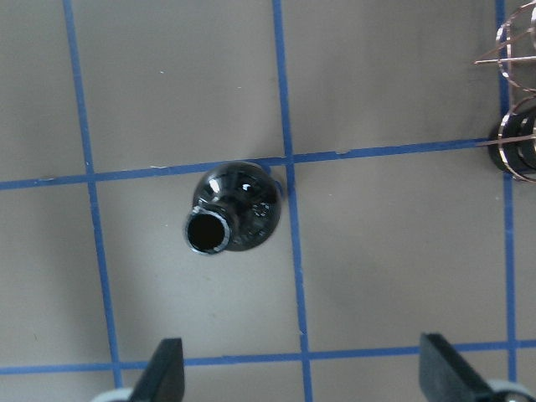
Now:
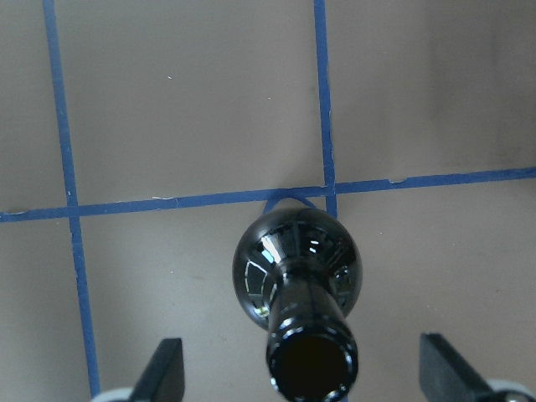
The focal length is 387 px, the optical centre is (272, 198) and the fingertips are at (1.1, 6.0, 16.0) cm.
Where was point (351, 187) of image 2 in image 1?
[305, 157]
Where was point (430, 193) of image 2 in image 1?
[369, 162]
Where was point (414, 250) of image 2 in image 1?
[357, 209]
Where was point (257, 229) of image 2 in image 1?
[209, 175]
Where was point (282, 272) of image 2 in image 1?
[216, 198]
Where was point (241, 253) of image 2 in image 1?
[196, 194]
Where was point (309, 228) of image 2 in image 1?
[245, 176]
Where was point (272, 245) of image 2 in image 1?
[216, 184]
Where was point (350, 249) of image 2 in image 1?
[273, 194]
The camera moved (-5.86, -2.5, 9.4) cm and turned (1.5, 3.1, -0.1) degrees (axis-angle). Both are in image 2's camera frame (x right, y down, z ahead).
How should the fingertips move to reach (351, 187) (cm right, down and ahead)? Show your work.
In image 1: (305, 157)
Lens distortion: small
Without the rotation = (305, 157) rotated by (-1.5, -3.1, 0.1) degrees = (284, 167)
Disparity in x = 284 − 351 = -67 px
Pixels from centre = 284 − 272 = 12 px
Depth = (focal length × move right − pixels from centre × move ahead) ÷ disparity = (387 × (-5.86) − 12 × 9.4) ÷ (-67) = (-2267.82 − 112.8) ÷ (-67) = -2380.62 ÷ (-67) = 35.5 cm
Right of the camera = (x − centre x) × depth ÷ focal length = (351 − 272) × 35.5 ÷ 387 = 7.2 cm
Down from the camera = (y − centre y) × depth ÷ focal length = (187 − 198) × 35.5 ÷ 387 = -1.0 cm
Offset = (right, down, depth) − fingertips = (7.2, -1.0, 35.5) − (1.1, 6.0, 16.0) = (6.1, -7.0, 19.5) cm
Would the fingertips close on that exact spot? no
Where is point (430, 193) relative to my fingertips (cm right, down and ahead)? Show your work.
In image 1: (369, 162)
Lens distortion: small
Without the rotation = (369, 162) rotated by (-1.5, -3.1, 0.1) degrees = (347, 173)
Disparity in x = 347 − 430 = -83 px
Pixels from centre = 347 − 272 = 75 px
Depth = (focal length × move right − pixels from centre × move ahead) ÷ disparity = (387 × (-5.86) − 75 × 9.4) ÷ (-83) = (-2267.82 − 705) ÷ (-83) = -2972.82 ÷ (-83) = 35.8 cm
Right of the camera = (x − centre x) × depth ÷ focal length = (430 − 272) × 35.8 ÷ 387 = 14.6 cm
Down from the camera = (y − centre y) × depth ÷ focal length = (193 − 198) × 35.8 ÷ 387 = -0.5 cm
Offset = (right, down, depth) − fingertips = (14.6, -0.5, 35.8) − (1.1, 6.0, 16.0) = (13.5, -6.5, 19.8) cm
Would the fingertips close on that exact spot? no
